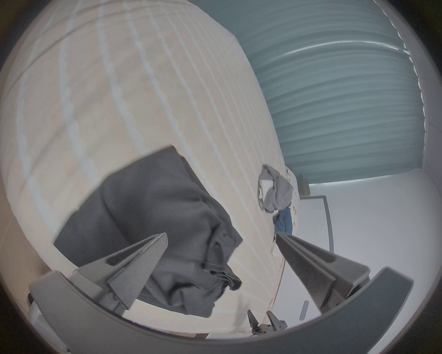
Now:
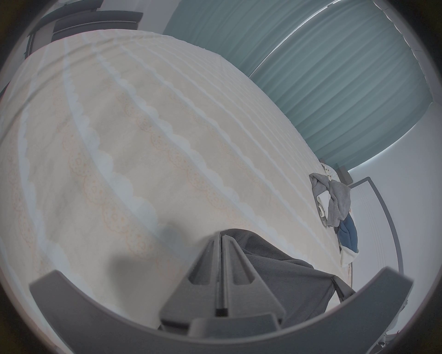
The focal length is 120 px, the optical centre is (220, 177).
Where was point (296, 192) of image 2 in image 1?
[239, 165]
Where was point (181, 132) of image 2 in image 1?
[164, 89]
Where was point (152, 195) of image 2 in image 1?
[136, 115]
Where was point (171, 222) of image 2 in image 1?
[140, 131]
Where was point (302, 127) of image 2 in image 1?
[284, 130]
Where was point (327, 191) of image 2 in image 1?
[271, 181]
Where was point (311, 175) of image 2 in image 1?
[264, 166]
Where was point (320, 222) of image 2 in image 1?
[257, 201]
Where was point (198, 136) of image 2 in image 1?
[174, 95]
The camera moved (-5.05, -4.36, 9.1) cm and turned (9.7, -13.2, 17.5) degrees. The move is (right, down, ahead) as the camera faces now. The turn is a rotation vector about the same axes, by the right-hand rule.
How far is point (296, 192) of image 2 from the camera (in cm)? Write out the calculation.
Same point in image 1: (239, 165)
Lens distortion: too large to triangulate
Depth by eye ≈ 26.2 cm
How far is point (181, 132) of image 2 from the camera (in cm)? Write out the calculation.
Same point in image 1: (164, 89)
Lens distortion: too large to triangulate
Depth by eye ≈ 13.9 cm
